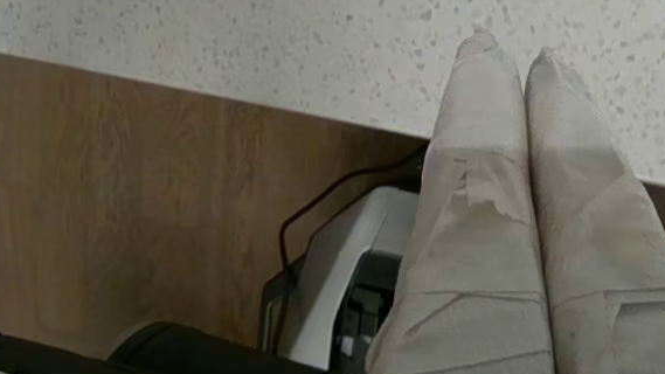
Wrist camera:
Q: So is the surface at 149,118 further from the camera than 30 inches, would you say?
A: Yes
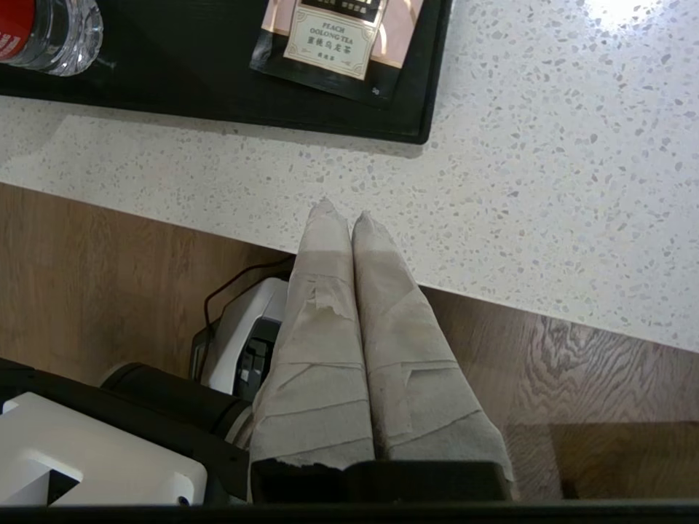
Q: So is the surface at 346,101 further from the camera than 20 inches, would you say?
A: No
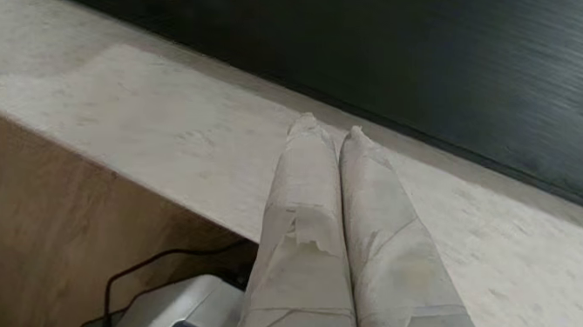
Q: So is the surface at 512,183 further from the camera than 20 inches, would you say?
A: No
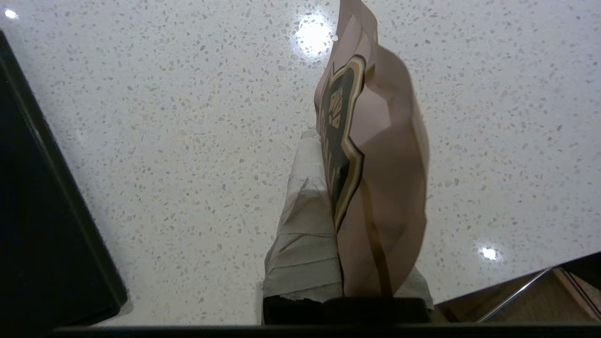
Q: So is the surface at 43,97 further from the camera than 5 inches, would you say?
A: Yes
